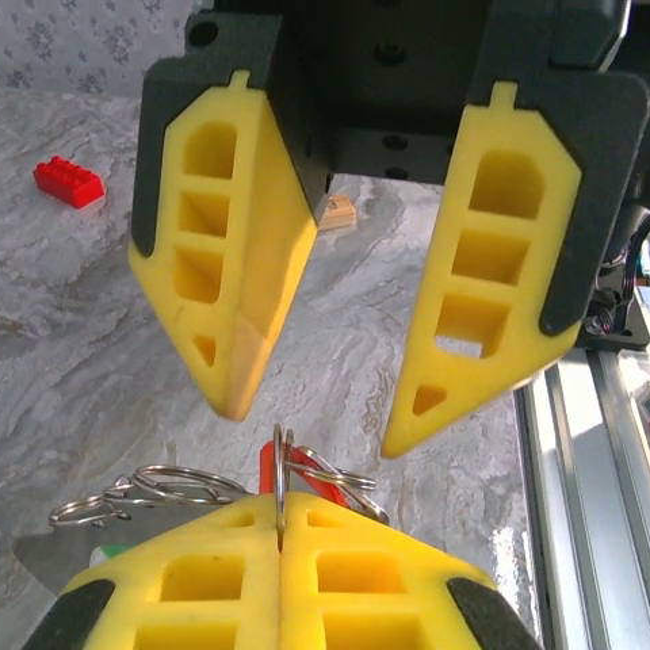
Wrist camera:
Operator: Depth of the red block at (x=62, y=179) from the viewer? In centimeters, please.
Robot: Maybe 48.5 centimeters.
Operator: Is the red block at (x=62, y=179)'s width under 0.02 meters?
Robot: No.
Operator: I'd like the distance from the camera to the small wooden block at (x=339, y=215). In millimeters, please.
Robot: The camera is 451 millimeters from the small wooden block at (x=339, y=215).
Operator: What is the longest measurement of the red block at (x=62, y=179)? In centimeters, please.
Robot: I'd guess 6.7 centimeters.
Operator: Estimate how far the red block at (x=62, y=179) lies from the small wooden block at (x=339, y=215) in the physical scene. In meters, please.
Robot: Around 0.254 meters, point to point.
